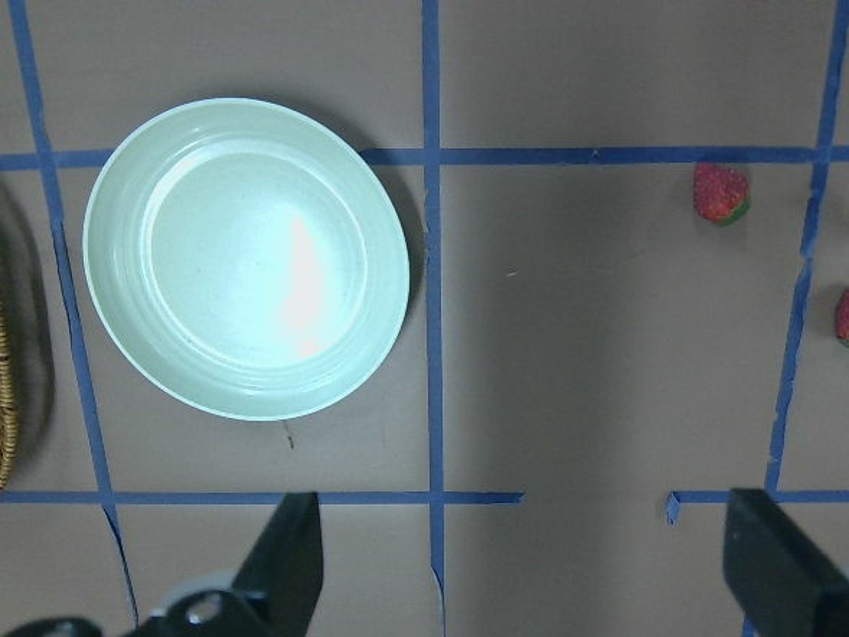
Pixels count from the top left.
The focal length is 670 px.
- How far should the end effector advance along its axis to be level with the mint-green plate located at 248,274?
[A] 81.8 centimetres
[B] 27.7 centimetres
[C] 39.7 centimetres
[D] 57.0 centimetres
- B
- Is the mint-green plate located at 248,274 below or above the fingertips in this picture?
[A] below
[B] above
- B
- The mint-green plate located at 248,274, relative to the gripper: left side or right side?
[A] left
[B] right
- A
